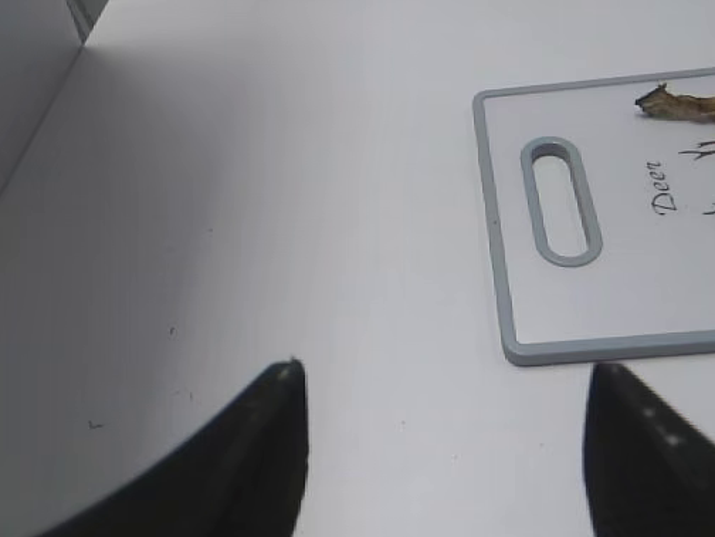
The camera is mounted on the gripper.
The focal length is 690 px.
Centering the tool tip on the board at pixel (614, 323) calls for a sideways translation of 9.7 centimeters right.
In the gripper's forward direction, the gap from the tips to the board at pixel (614, 323) measures 24.2 centimeters.
